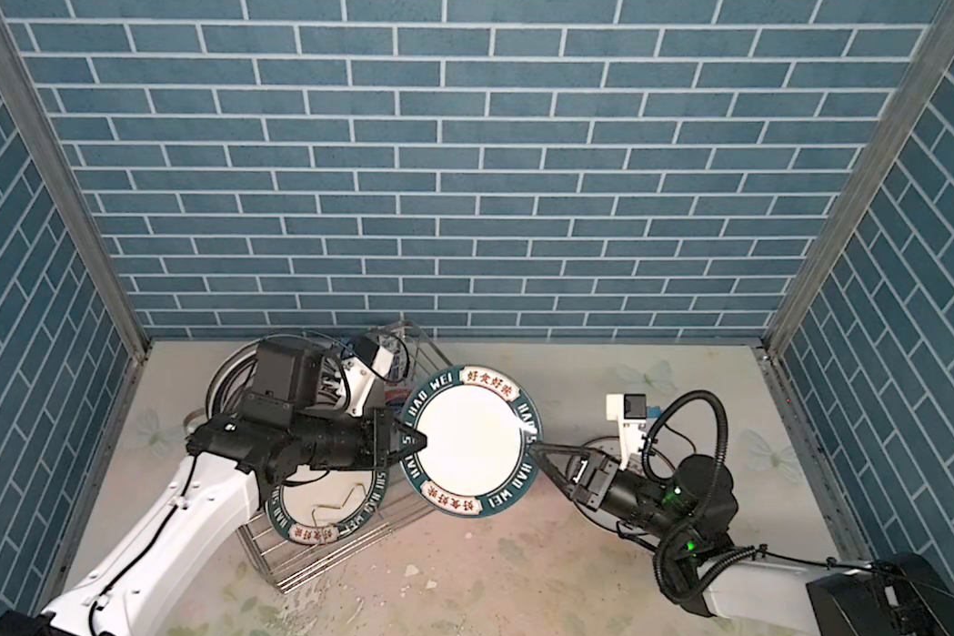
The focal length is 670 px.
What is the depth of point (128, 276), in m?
1.161
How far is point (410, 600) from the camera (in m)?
0.926
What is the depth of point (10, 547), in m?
0.901
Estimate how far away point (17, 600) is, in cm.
91.5
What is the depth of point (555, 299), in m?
1.209
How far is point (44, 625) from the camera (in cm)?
43.5
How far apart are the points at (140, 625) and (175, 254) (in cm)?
81.4
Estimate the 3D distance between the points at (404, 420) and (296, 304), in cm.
53.4
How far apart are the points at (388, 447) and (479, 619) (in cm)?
33.9
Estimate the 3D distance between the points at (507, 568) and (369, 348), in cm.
41.0
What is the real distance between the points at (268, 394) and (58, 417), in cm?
56.5
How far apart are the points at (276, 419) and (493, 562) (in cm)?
45.6
